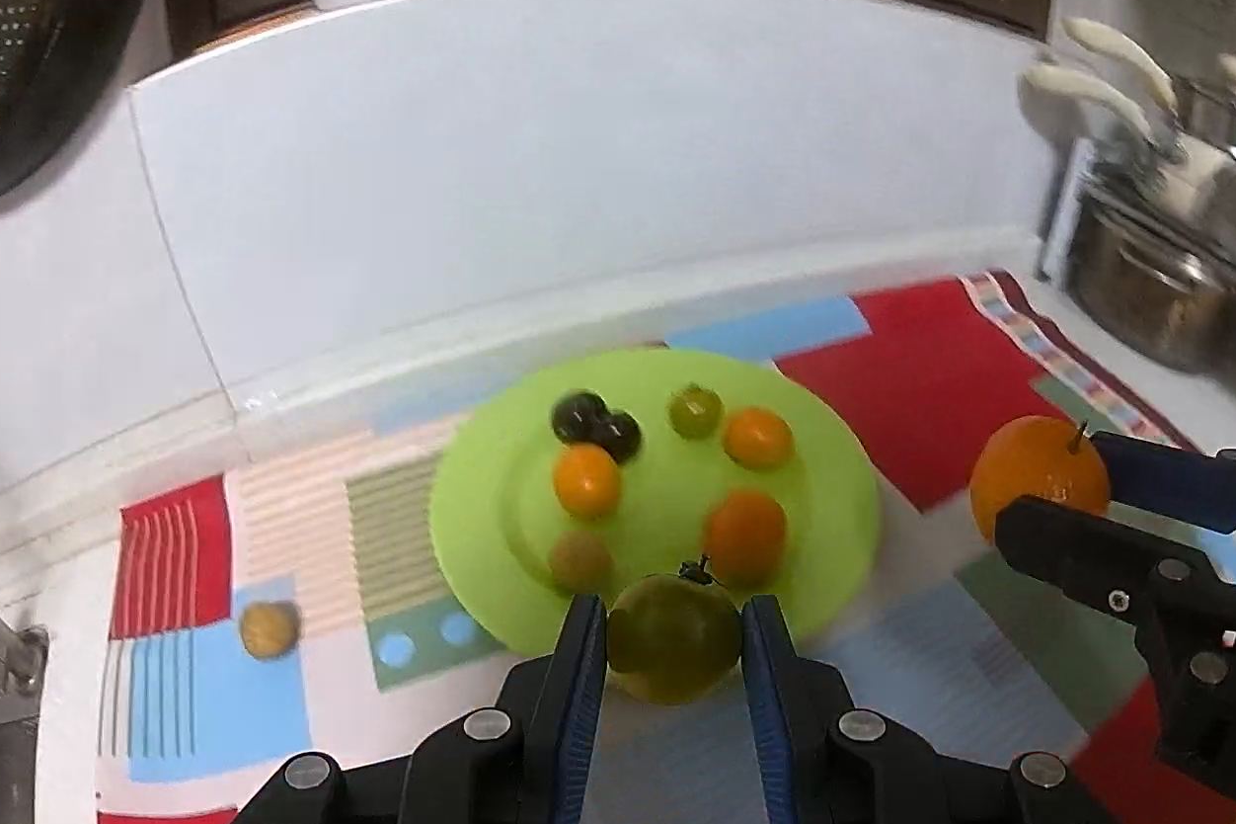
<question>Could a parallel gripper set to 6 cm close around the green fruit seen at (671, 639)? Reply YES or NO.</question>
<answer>YES.</answer>
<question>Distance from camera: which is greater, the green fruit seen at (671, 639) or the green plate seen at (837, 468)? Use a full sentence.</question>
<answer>Of the two, the green fruit seen at (671, 639) and the green plate seen at (837, 468), the farther is the green plate.</answer>
